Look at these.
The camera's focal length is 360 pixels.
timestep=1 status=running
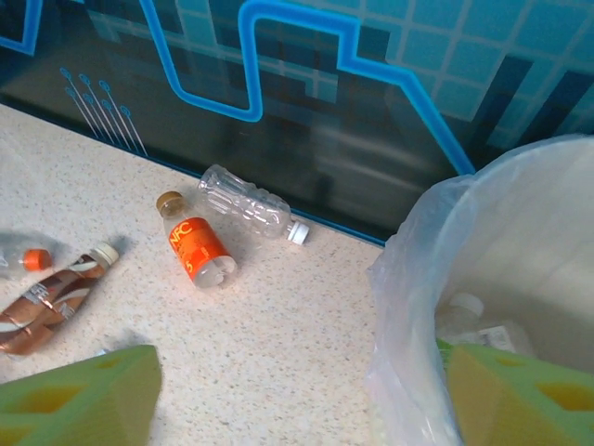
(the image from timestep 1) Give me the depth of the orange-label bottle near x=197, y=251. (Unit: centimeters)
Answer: 44.8 centimetres
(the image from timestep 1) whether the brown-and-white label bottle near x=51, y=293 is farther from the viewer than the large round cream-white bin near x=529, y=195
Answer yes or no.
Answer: yes
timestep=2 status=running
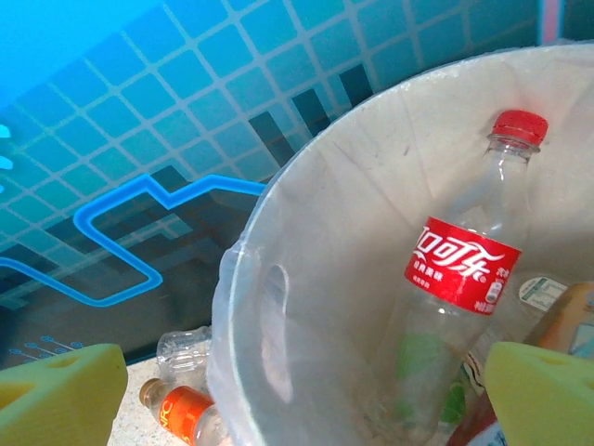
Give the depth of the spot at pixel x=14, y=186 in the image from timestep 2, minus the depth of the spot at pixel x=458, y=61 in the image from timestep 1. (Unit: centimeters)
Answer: 5.9 centimetres
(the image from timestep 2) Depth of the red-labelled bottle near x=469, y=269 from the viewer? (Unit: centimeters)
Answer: 21.7 centimetres
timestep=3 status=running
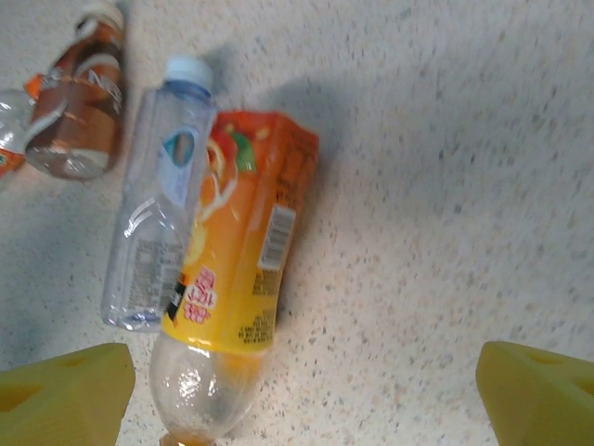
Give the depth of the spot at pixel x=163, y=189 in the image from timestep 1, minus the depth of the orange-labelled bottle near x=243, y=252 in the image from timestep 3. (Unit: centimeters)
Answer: 39.3 centimetres
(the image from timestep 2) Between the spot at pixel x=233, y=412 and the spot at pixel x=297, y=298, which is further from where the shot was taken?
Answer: the spot at pixel x=297, y=298
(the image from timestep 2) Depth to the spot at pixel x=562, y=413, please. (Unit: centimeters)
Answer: 6.7 centimetres
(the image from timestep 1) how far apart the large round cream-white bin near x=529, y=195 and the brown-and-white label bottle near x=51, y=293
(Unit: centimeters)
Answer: 50.1 centimetres
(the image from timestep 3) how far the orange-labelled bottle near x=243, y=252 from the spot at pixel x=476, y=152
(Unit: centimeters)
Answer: 13.3 centimetres
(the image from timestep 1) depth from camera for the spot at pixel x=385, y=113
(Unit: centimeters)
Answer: 35.4 centimetres
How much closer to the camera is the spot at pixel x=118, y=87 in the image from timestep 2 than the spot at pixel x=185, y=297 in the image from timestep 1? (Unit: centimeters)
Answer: 19.8 centimetres
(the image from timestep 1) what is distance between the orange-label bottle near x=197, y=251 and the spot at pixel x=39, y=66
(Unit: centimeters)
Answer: 39.8 centimetres
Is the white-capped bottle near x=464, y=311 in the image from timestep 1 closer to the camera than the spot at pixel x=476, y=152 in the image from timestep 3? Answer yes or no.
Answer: no
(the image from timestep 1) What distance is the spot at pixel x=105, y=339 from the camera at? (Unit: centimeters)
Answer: 45.6 centimetres
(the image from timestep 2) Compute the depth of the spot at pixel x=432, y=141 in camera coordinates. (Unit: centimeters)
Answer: 26.9 centimetres
